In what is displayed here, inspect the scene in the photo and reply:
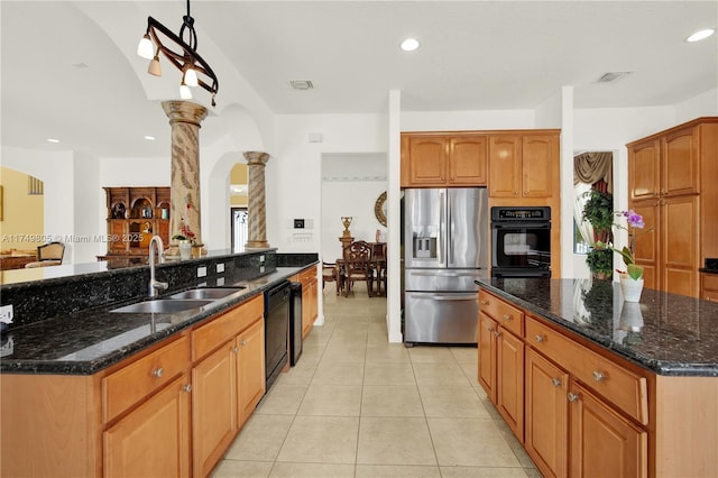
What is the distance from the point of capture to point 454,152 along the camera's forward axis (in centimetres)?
378

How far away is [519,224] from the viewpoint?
12.1 feet

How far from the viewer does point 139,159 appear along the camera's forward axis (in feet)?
23.6

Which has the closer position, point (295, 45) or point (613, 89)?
point (295, 45)

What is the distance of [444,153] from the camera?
3.78 m

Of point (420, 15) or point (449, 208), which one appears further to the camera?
point (449, 208)

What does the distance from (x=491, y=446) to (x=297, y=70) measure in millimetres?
3349

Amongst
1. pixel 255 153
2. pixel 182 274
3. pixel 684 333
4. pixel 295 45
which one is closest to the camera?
pixel 684 333

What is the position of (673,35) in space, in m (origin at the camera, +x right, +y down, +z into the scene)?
(2.47, -1.60, 2.74)

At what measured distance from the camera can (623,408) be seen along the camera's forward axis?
102 cm

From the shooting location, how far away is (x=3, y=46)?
2.95m

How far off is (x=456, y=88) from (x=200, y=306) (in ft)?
10.9

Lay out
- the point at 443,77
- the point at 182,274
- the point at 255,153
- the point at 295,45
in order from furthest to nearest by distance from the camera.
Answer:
the point at 255,153 → the point at 443,77 → the point at 295,45 → the point at 182,274

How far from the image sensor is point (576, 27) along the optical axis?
2.65 m

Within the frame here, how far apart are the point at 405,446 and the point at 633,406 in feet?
4.25

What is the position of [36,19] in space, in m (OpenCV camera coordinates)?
(-2.39, -1.62, 2.58)

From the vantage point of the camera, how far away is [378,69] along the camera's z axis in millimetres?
3295

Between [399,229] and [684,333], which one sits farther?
[399,229]

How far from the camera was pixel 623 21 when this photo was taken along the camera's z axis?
2578 millimetres

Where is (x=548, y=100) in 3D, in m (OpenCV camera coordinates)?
(2.17, -1.59, 4.01)

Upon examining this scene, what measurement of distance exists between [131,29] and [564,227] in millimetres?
4132

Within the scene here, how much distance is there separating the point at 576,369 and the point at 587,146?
3.95 m

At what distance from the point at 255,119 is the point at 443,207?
7.33ft
